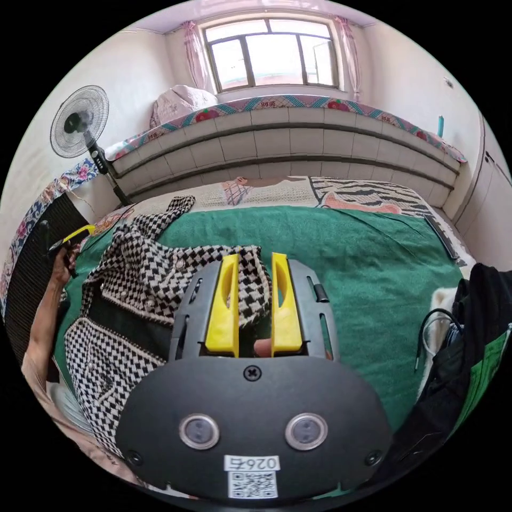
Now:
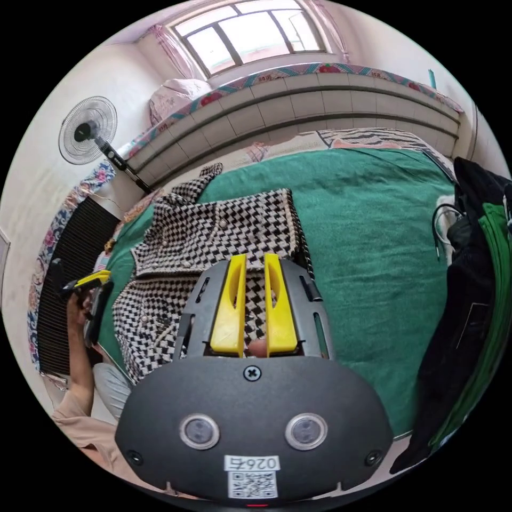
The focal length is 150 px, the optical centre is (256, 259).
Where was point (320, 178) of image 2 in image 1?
[299, 253]
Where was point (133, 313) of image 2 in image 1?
[81, 353]
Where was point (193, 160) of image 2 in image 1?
[177, 178]
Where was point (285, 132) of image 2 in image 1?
[276, 167]
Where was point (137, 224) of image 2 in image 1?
[100, 243]
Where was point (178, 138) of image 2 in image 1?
[167, 151]
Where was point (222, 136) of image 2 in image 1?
[211, 159]
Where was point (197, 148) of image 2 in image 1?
[183, 166]
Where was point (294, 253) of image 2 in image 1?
hidden
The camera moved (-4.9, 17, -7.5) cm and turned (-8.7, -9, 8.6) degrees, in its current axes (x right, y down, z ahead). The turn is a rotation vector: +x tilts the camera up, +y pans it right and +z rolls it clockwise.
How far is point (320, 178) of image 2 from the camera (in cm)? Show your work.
Same point in image 1: (299, 253)
Lens distortion: too large to triangulate
Depth by eye: about 41.5 cm
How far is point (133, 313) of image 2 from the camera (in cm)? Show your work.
Same point in image 1: (81, 353)
Lens distortion: too large to triangulate
Depth by eye: about 43.1 cm
